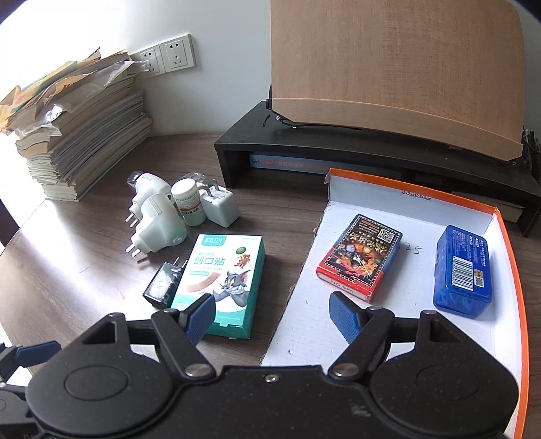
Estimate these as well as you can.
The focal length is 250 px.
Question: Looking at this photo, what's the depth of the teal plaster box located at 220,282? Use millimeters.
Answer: Looks like 217 mm.

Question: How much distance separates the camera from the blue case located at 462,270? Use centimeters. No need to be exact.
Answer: Roughly 19 cm.

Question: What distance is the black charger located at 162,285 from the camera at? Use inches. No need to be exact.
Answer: It's roughly 9 in from the lens.

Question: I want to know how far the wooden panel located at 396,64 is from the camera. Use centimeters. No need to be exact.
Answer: About 24 cm from the camera.

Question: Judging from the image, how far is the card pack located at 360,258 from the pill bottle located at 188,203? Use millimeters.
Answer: About 204 mm apart.

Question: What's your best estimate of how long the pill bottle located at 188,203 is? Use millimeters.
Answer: About 63 mm, I think.

